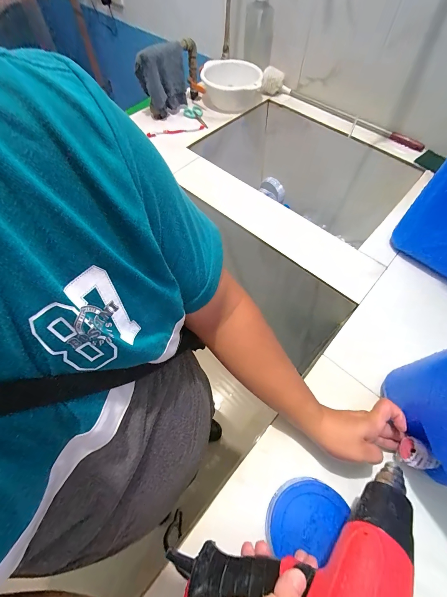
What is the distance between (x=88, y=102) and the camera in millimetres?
161

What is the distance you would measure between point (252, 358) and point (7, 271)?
0.280 m

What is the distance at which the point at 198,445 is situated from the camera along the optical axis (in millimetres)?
366

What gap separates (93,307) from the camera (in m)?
0.190

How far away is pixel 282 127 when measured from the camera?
998mm

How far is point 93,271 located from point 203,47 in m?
1.388

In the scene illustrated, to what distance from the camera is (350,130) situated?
85.6 cm

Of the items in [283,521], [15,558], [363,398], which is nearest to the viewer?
[15,558]

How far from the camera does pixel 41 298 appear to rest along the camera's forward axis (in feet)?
0.523

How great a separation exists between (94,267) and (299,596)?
332 millimetres

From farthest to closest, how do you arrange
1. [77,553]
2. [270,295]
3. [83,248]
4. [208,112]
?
1. [208,112]
2. [270,295]
3. [77,553]
4. [83,248]

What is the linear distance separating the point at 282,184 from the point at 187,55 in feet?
1.836

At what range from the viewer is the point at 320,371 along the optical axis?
509 mm

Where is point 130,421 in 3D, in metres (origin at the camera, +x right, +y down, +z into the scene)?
(-0.092, 0.122, 0.263)

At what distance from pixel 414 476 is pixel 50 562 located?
485 millimetres

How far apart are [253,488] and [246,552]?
0.361 feet

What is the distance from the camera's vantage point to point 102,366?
20.9cm

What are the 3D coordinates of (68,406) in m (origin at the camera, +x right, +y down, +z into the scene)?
(-0.121, 0.084, 0.207)

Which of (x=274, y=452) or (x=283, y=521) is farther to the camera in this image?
(x=274, y=452)

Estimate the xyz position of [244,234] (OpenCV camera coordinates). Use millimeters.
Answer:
(53, -158, 661)

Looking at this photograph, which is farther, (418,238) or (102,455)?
(418,238)

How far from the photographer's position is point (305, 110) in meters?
0.927

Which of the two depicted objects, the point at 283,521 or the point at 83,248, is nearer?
the point at 83,248
